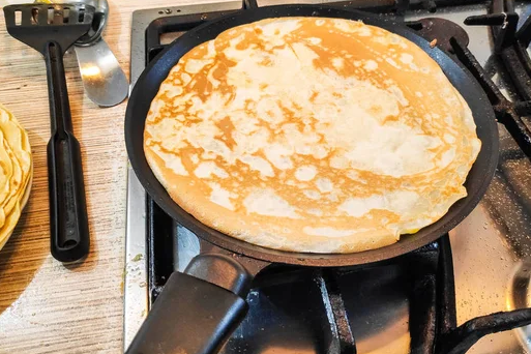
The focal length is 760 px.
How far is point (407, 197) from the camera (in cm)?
45.8
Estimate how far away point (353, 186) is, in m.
0.464
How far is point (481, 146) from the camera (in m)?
0.484
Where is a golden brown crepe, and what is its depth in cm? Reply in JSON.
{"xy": [312, 136], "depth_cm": 48.9}
